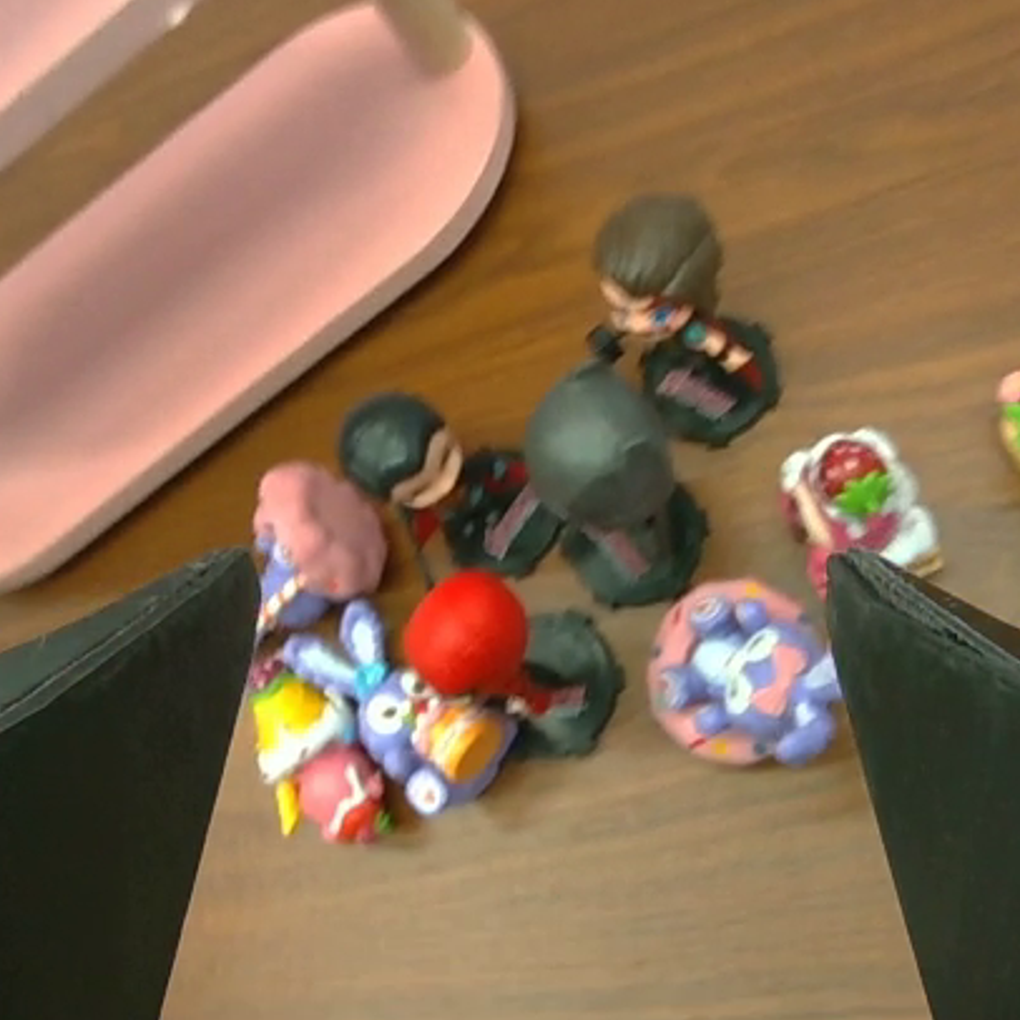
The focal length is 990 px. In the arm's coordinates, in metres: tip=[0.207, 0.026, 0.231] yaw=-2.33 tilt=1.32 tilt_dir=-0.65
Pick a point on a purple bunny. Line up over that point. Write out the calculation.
Purple bunny: pixel (443, 747)
Spot straight below the gripper: (760, 729)
Offset right in the picture ≈ -0.109 m
Offset up in the picture ≈ 0.001 m
Picture right, in the arm's axes = (cos(yaw), sin(yaw)) = (cos(-2.33), sin(-2.33)) = (-0.688, -0.725)
Picture up, in the arm's axes = (-sin(yaw), cos(yaw)) = (0.725, -0.688)
Move = offset right · picture right + offset up · picture up = -0.109 · (-0.688, -0.725) + 0.001 · (0.725, -0.688) = (0.076, 0.078) m
Goal = tip + move = (0.207, 0.026) + (0.076, 0.078) = (0.283, 0.104) m
Length of the move = √(0.076² + 0.078²) = 0.109 m
Lined up already (within 0.02 m)? 0.109 ≥ 0.02, so no
